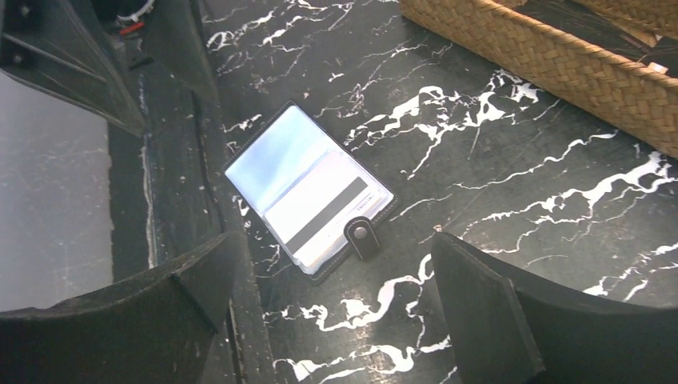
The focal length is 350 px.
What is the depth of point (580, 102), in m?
0.254
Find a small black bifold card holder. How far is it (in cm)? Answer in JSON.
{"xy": [318, 199], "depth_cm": 30.0}
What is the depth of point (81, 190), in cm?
40.8
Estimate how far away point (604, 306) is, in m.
0.065
